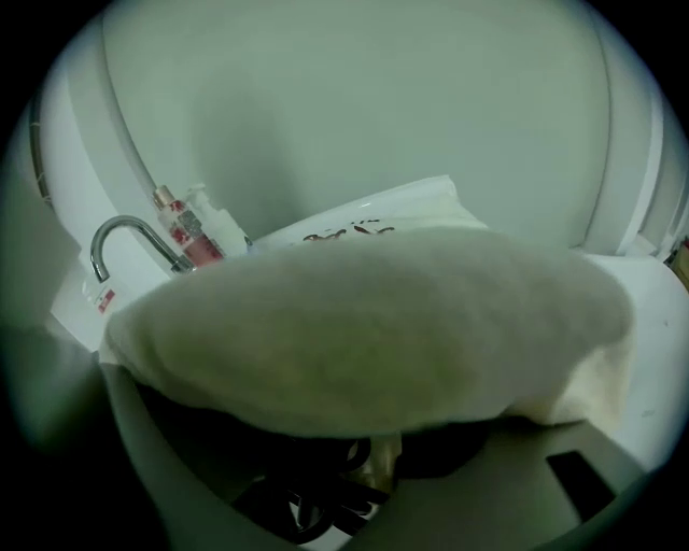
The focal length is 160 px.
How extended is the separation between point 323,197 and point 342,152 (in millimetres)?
108

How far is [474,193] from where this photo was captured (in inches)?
12.03

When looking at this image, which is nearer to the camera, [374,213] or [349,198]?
[374,213]

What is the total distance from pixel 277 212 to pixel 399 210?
313mm

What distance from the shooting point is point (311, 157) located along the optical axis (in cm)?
29.5

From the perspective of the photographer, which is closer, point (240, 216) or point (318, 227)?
point (318, 227)

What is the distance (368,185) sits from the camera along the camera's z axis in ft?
1.076

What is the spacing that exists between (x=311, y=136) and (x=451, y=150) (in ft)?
0.953

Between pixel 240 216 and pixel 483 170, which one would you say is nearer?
pixel 483 170

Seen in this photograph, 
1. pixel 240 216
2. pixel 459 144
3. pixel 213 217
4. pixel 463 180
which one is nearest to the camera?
pixel 213 217

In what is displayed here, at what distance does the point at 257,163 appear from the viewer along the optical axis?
300mm

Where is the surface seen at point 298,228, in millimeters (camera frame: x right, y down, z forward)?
(-79, -78, 261)

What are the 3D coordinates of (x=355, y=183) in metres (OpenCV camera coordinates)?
(0.022, -0.200, 0.328)

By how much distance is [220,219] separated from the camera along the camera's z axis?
0.613ft

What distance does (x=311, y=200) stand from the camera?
35.9cm

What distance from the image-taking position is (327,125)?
9.85 inches

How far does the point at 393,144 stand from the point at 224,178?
0.407m

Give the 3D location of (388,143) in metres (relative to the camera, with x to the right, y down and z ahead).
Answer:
(0.084, -0.262, 0.267)

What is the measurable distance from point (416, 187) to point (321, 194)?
0.221 metres

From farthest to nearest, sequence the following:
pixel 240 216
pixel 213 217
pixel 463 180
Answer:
pixel 240 216, pixel 463 180, pixel 213 217

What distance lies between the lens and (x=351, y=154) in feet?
0.944

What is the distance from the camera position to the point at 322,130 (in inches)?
10.13

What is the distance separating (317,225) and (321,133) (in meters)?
0.203
